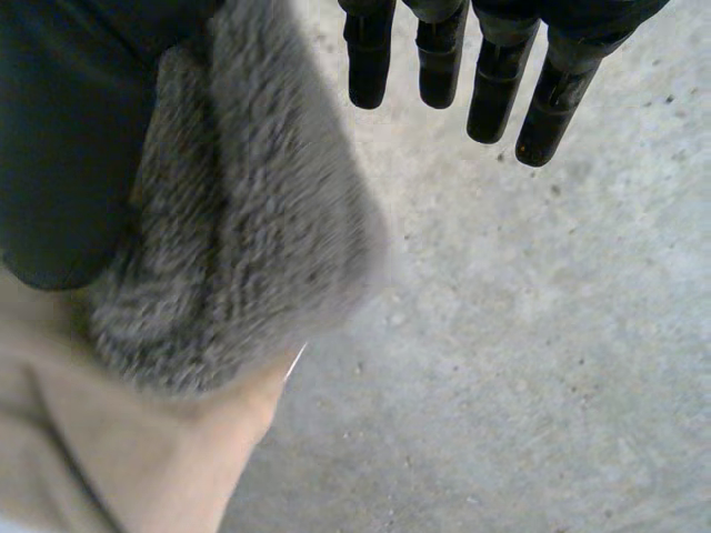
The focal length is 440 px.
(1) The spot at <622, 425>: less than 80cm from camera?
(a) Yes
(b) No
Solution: (a)
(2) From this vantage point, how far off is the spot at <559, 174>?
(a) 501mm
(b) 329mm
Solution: (a)
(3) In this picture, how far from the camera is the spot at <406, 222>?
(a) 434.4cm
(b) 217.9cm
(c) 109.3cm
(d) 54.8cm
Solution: (d)
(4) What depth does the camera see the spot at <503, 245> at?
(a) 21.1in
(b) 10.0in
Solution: (a)
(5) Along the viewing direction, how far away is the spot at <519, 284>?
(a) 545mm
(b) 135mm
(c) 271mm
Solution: (a)
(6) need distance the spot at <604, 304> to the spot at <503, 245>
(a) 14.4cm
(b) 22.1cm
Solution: (a)
